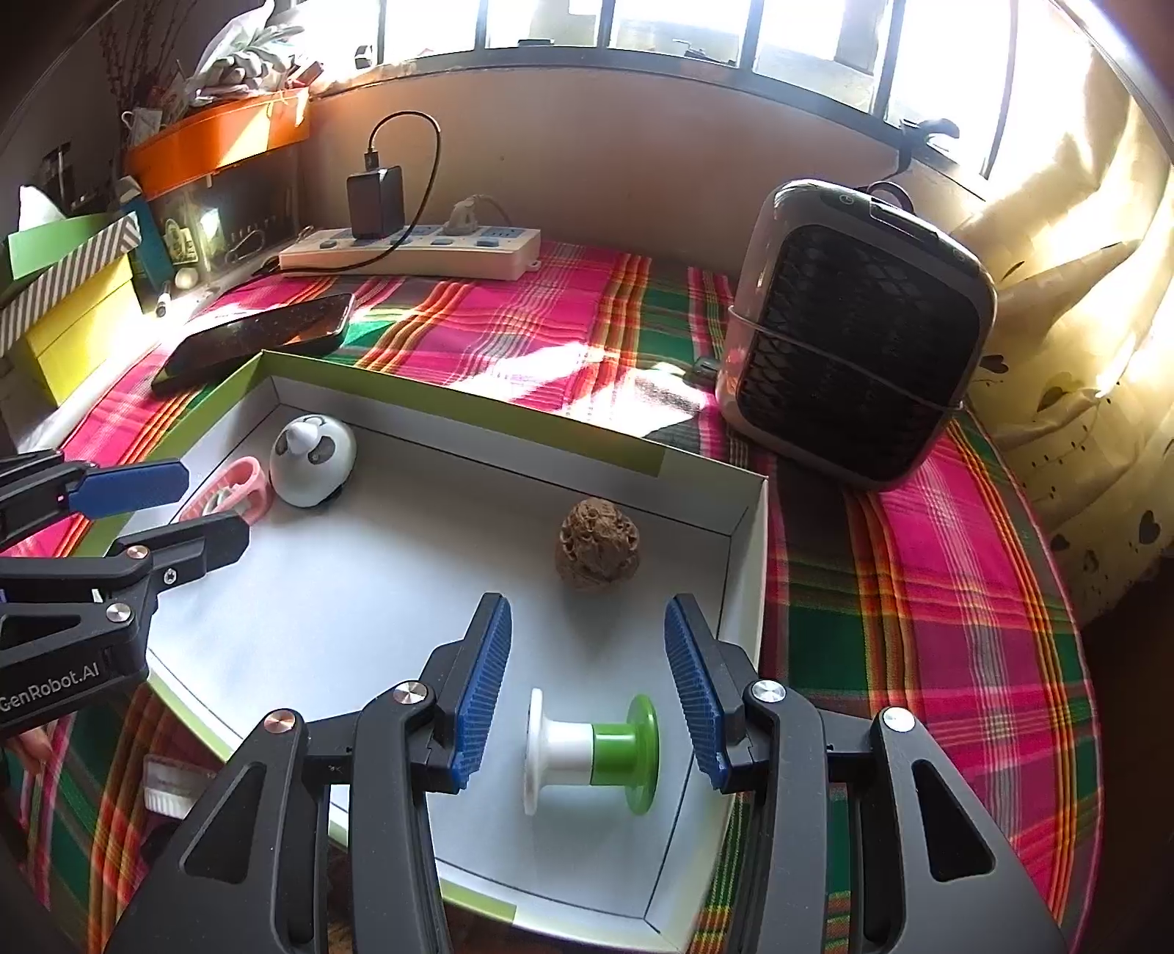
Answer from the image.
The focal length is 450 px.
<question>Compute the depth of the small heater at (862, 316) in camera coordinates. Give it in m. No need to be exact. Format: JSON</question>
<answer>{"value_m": 0.14}</answer>
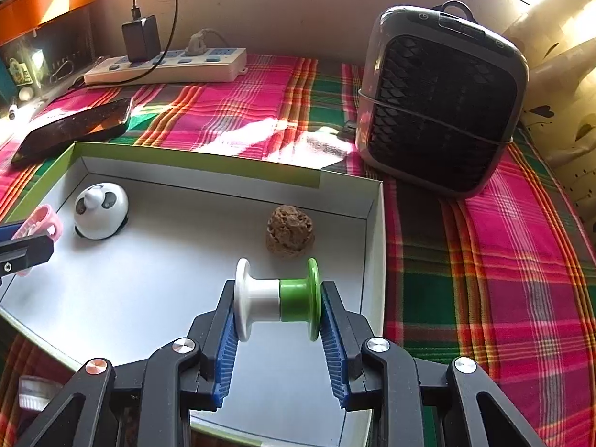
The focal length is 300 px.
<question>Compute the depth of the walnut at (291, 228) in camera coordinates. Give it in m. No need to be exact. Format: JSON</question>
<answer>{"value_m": 0.15}</answer>
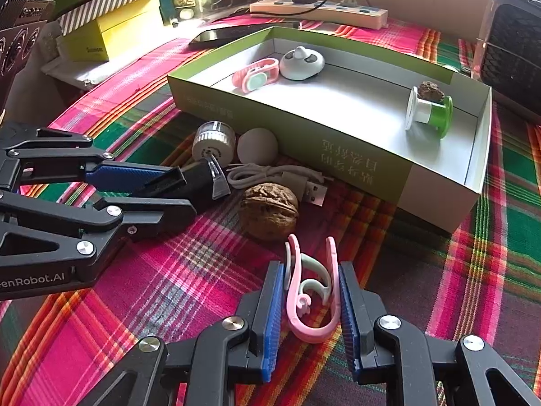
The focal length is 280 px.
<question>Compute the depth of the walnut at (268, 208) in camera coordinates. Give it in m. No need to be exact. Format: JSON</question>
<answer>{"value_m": 0.13}</answer>
